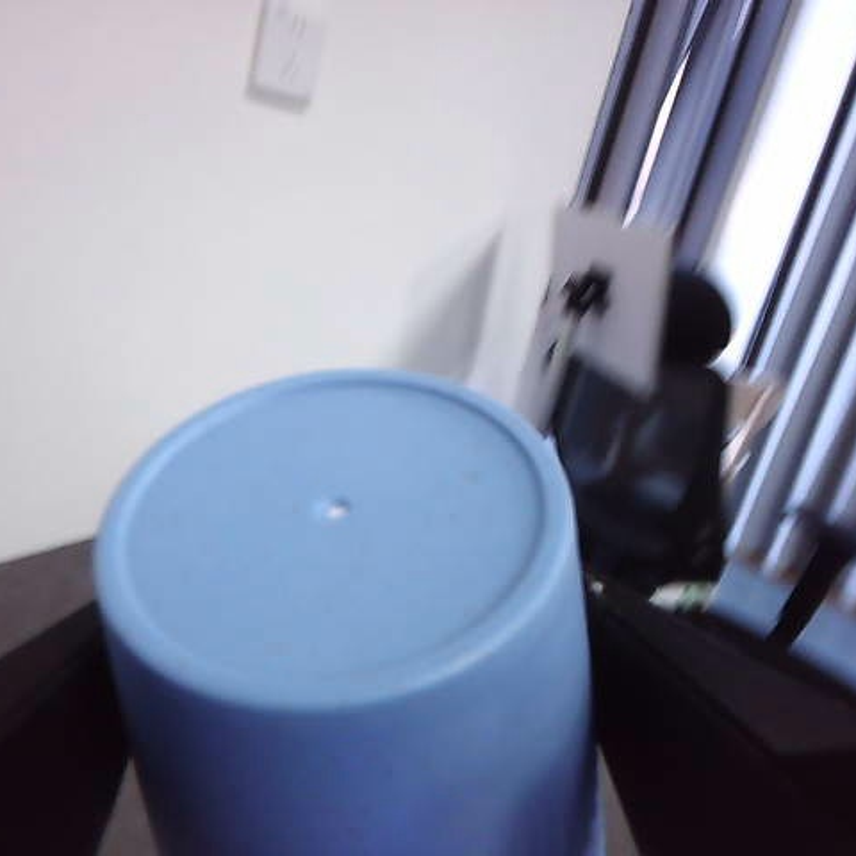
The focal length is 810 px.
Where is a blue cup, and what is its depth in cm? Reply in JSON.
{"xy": [339, 589], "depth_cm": 8.6}
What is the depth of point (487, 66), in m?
1.059
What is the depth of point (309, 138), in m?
0.863
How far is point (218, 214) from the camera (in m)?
0.803
